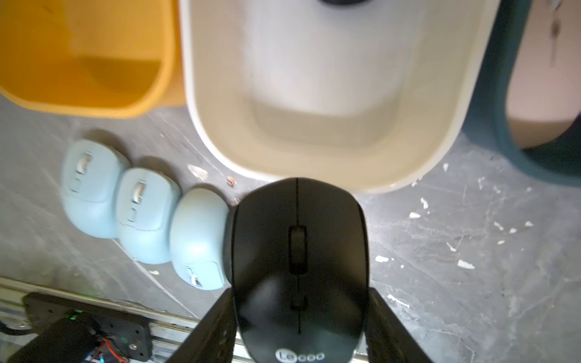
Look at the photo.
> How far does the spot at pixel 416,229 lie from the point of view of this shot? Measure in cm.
19.5cm
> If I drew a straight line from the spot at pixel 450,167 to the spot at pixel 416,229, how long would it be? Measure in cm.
6.0cm
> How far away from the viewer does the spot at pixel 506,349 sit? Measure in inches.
8.5in
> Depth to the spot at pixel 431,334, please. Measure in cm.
22.4cm
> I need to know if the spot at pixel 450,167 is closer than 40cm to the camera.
Yes
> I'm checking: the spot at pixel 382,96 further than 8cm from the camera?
Yes
